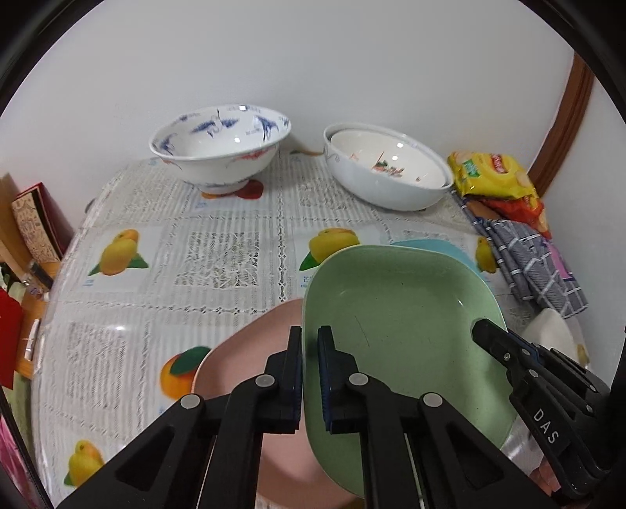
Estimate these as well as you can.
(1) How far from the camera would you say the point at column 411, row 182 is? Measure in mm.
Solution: 343 mm
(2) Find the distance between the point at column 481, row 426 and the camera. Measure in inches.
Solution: 4.1 in
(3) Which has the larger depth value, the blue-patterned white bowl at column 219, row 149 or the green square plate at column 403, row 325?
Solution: The blue-patterned white bowl
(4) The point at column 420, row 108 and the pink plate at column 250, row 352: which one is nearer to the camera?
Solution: The pink plate at column 250, row 352
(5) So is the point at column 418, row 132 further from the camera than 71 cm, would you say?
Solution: Nope
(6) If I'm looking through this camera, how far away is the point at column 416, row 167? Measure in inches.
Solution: 13.4 in
